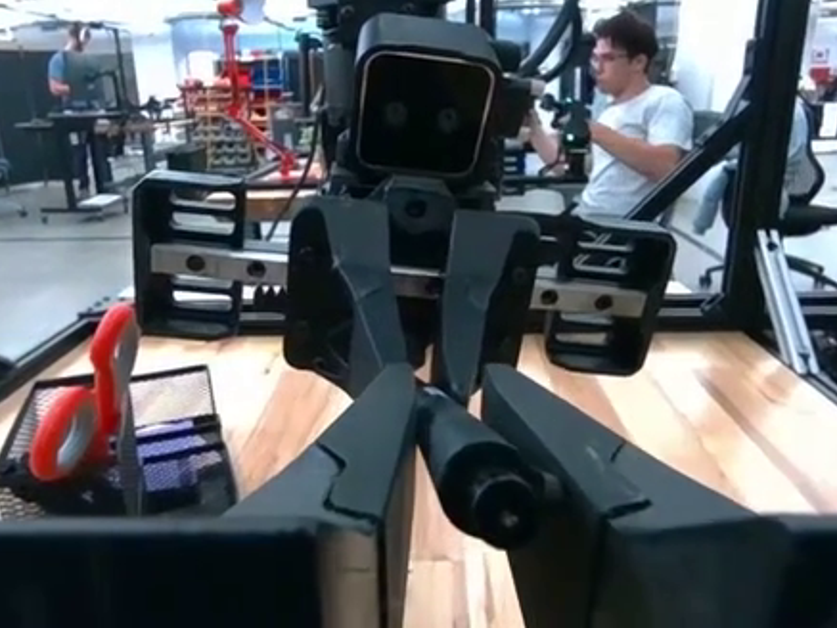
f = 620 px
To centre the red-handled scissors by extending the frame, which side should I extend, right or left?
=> left
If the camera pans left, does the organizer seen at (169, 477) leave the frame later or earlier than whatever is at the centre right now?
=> later
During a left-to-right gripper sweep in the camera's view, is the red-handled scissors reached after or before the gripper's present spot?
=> before
